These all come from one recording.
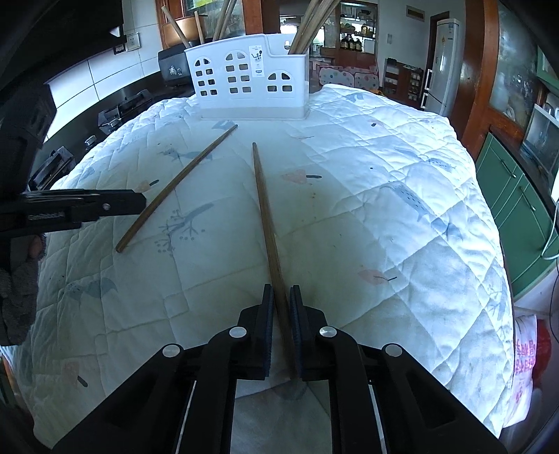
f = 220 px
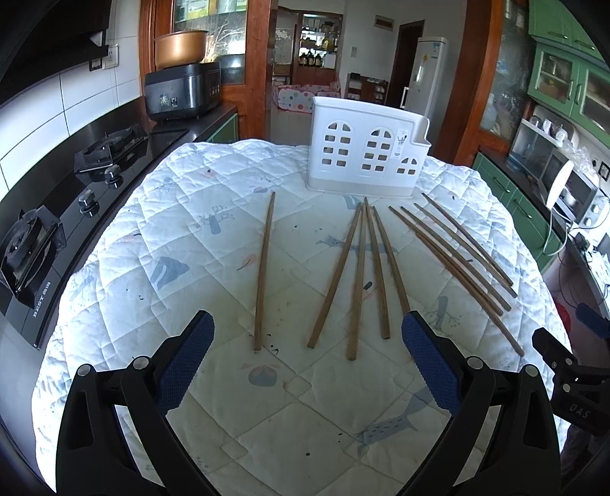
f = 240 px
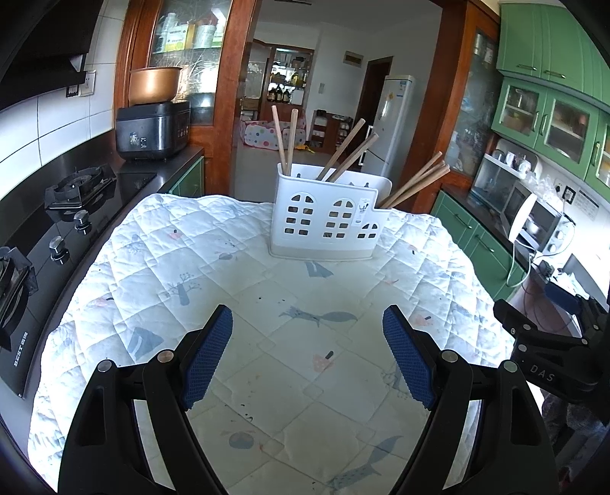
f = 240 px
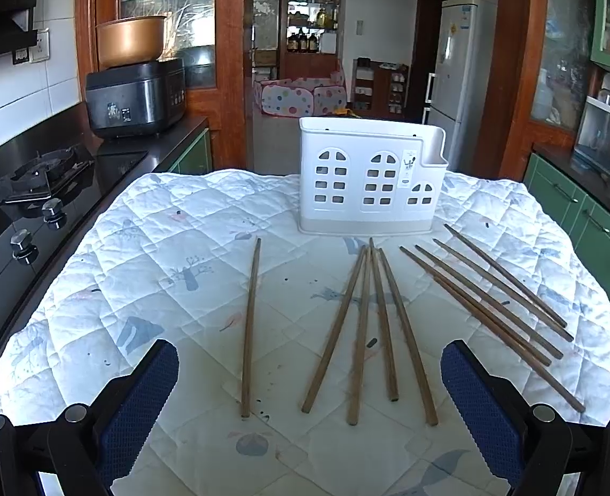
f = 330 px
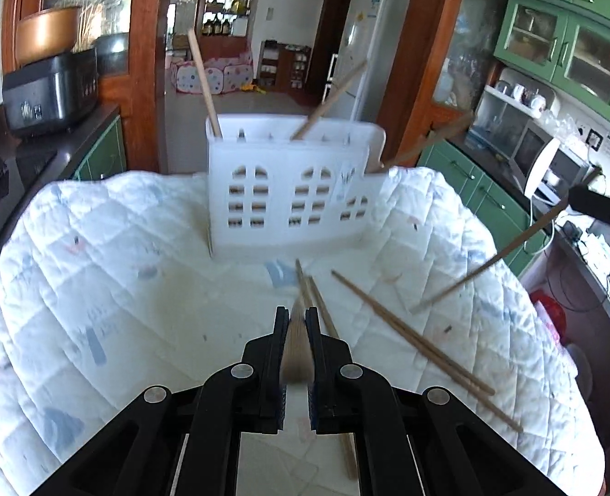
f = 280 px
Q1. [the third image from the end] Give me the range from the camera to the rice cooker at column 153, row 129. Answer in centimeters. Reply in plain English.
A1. Around 63.5 cm.

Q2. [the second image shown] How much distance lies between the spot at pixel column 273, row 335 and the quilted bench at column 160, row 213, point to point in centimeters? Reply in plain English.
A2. Roughly 25.0 cm in a straight line.

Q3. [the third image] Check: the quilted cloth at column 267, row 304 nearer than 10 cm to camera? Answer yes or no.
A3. No.

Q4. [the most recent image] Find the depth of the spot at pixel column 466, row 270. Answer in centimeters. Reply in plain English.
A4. 37.2 cm from the camera.

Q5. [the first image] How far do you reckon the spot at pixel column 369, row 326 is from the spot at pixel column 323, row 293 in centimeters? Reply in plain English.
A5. Approximately 3.5 cm.

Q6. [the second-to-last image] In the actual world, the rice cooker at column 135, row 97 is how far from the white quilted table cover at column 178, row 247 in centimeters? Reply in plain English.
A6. It's about 64.5 cm.

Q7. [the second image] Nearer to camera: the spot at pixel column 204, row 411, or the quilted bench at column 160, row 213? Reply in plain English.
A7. Going with the spot at pixel column 204, row 411.

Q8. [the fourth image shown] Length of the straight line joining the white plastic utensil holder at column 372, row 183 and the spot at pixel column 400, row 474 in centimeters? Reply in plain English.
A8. Around 31.8 cm, point to point.

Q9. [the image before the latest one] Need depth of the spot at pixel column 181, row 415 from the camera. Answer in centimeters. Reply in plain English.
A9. Close to 22.5 cm.

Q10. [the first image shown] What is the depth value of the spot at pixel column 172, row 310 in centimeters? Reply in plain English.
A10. About 12.3 cm from the camera.

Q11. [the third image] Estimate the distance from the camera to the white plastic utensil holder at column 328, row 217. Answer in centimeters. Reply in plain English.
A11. 35.5 cm, roughly.

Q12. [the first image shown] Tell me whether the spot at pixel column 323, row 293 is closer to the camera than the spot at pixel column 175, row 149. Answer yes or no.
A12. Yes.

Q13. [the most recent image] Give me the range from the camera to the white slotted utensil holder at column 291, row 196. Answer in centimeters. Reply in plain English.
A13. The depth is 26.6 cm.

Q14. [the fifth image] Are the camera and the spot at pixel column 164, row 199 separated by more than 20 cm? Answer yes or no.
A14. Yes.

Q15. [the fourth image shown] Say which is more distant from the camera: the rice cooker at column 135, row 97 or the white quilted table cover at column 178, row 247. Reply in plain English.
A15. The rice cooker is deeper.

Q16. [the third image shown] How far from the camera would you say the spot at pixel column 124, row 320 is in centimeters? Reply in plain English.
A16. I'd say 22.3 cm.

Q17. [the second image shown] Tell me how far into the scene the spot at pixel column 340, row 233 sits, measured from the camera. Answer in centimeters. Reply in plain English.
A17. Roughly 30.4 cm from the viewpoint.

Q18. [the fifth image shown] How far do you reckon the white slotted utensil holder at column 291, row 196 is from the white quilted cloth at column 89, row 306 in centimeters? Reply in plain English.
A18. approx 23.6 cm

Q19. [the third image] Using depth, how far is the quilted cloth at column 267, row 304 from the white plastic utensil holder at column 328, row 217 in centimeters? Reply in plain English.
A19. Around 15.7 cm.

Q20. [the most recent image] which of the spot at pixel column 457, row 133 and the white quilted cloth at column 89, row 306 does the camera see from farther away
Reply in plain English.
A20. Looks like the spot at pixel column 457, row 133.

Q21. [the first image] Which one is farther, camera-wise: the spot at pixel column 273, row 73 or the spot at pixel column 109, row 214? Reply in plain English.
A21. Probably the spot at pixel column 273, row 73.

